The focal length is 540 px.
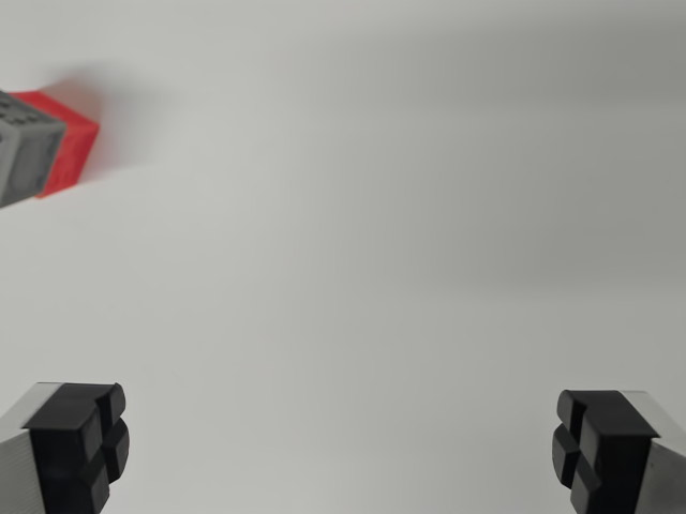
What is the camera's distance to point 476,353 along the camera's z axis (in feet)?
1.51

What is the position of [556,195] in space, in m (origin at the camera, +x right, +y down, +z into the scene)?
(0.158, -0.049, 0.420)

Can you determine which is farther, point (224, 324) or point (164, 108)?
point (224, 324)

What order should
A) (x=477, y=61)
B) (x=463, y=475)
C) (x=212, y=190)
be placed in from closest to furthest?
(x=477, y=61), (x=212, y=190), (x=463, y=475)

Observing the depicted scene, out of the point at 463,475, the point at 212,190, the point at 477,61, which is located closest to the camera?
the point at 477,61

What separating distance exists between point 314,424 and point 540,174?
0.29m

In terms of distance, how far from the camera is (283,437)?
1.613 ft

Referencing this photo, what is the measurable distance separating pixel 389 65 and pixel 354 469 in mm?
350

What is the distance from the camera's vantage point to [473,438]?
485mm

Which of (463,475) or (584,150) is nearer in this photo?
(584,150)

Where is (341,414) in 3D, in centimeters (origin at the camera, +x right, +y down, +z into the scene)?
(-1.0, 13.9, 48.3)

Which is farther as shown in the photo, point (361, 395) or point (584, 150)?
point (361, 395)

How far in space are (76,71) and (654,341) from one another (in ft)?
1.64

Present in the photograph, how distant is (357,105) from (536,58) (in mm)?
132

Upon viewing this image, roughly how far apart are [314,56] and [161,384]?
1.006 feet

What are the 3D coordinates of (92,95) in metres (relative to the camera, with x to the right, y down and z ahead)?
(-0.195, -0.122, 0.410)

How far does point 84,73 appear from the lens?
40.6 centimetres

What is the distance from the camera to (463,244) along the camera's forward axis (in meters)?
0.43

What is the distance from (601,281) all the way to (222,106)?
1.074ft

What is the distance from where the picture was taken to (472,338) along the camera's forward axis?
1.501 feet

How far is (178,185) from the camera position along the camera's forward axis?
428 mm

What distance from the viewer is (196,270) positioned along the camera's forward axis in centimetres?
44.8

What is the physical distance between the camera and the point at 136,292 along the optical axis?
0.46 meters
